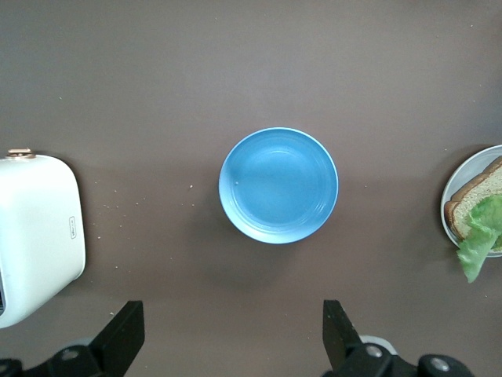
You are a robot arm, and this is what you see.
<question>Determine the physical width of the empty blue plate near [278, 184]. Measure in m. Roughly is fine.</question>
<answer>0.20m.</answer>
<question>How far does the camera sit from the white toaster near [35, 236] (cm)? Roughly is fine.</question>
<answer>42cm.</answer>
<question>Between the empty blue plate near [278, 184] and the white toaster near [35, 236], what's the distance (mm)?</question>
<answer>370mm.</answer>
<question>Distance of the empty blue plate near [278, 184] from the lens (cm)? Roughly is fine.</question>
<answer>52cm.</answer>
